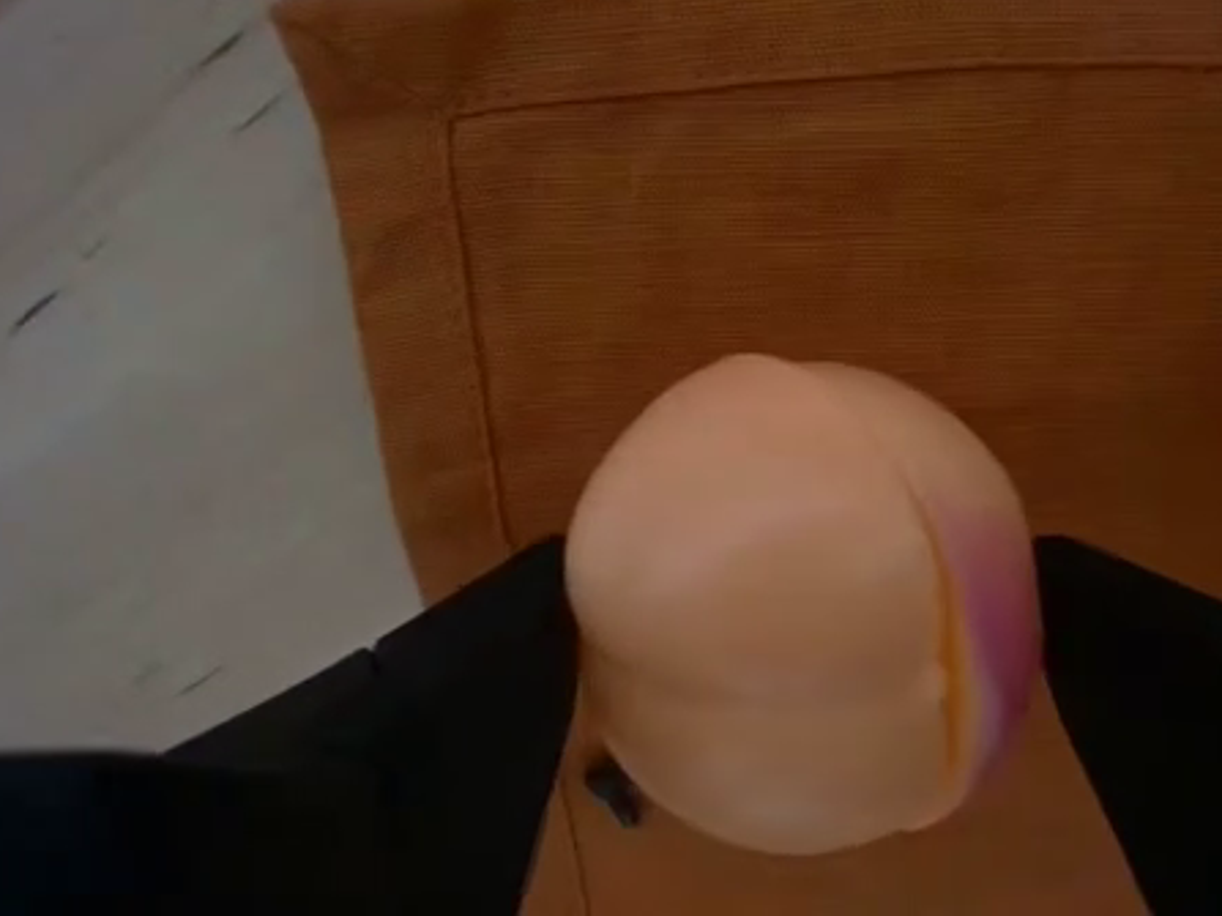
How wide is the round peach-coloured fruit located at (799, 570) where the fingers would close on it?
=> About 0.047 meters across.
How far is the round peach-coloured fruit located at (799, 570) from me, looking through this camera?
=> Depth: 0.083 meters.
